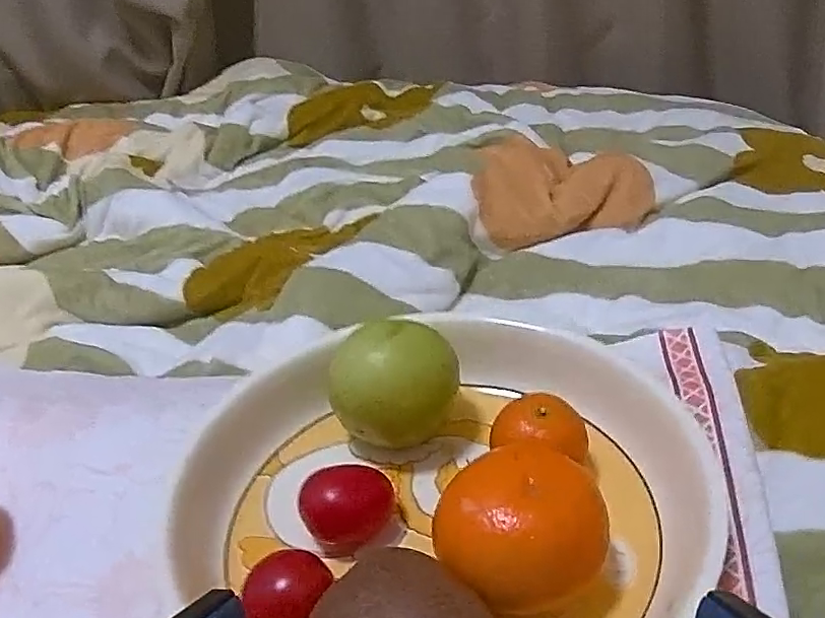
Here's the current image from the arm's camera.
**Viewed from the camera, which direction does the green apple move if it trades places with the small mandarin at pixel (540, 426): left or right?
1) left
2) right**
2

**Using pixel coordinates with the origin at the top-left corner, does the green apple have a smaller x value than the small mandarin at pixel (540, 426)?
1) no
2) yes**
2

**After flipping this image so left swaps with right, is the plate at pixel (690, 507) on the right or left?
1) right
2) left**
2

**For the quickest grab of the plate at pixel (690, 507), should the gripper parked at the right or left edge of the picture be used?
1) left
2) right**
2

